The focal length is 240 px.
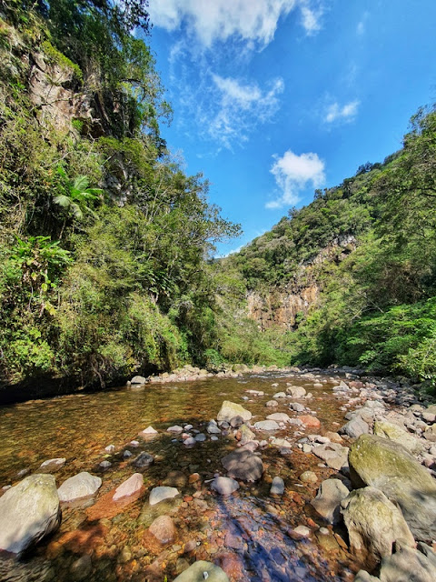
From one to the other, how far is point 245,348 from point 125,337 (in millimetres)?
13025

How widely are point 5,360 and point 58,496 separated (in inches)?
179

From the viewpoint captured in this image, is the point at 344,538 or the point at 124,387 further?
the point at 124,387

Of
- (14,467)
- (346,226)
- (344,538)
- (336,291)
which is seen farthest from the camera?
(346,226)

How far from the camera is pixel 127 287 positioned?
9375 millimetres

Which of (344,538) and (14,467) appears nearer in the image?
(344,538)

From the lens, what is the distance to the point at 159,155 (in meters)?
18.6

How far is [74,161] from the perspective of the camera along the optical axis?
29.3ft

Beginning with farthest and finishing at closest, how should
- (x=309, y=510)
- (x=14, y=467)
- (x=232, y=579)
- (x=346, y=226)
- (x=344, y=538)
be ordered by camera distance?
(x=346, y=226) → (x=14, y=467) → (x=309, y=510) → (x=344, y=538) → (x=232, y=579)

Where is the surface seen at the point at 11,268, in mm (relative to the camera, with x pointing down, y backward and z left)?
(-505, -5430, 4694)

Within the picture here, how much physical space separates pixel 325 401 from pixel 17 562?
24.1 ft

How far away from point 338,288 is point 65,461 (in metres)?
27.3

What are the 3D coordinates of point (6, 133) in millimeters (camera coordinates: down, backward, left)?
(-4066, -6168, 5449)

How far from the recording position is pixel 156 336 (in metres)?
10.8

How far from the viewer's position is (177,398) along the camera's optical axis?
7.35 meters

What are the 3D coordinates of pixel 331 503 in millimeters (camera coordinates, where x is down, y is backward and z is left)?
(2364, -2664, -1260)

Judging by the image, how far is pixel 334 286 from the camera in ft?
105

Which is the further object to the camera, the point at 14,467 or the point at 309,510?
the point at 14,467

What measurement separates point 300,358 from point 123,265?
81.0 ft

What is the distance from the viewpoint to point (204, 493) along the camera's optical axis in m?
2.92

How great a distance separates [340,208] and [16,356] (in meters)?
60.9

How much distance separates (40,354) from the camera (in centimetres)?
607

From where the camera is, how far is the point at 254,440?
4395 mm
